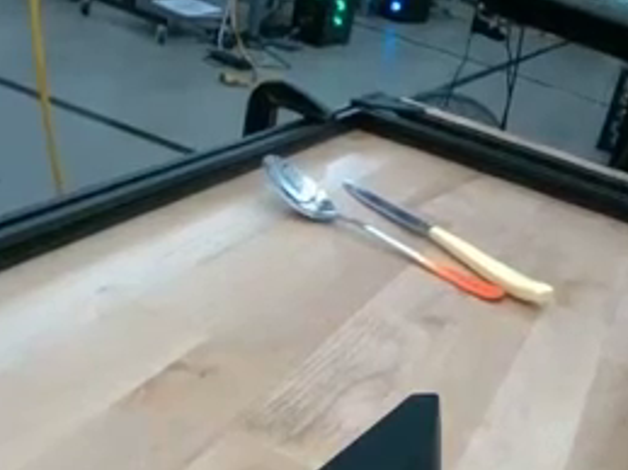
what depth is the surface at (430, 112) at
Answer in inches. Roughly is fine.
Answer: 33
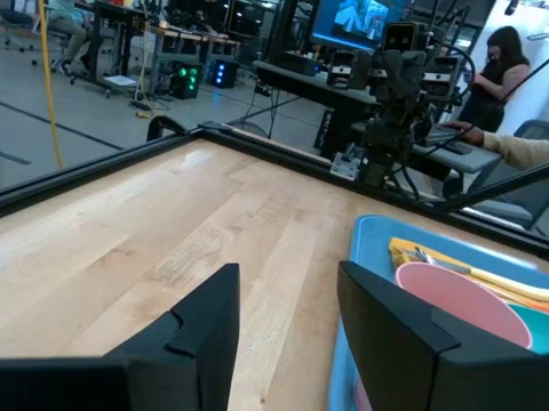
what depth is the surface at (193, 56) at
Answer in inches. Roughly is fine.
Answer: 154
